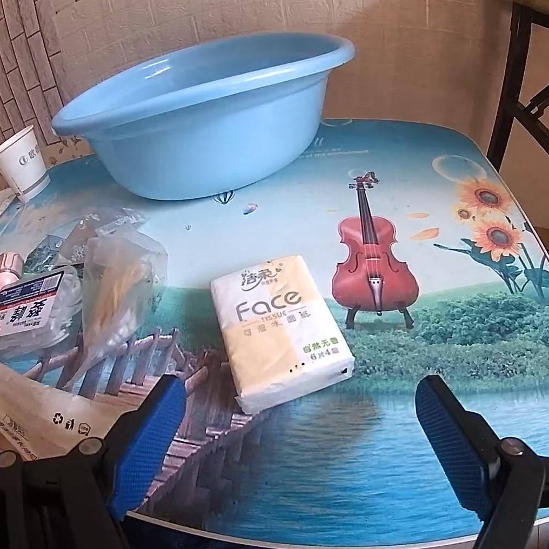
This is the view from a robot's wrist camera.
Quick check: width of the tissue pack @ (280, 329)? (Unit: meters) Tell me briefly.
The breadth of the tissue pack @ (280, 329) is about 0.046 m.
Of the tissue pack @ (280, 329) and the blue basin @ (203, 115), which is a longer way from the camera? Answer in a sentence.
Depth comparison of the tissue pack @ (280, 329) and the blue basin @ (203, 115): the farther is the blue basin.
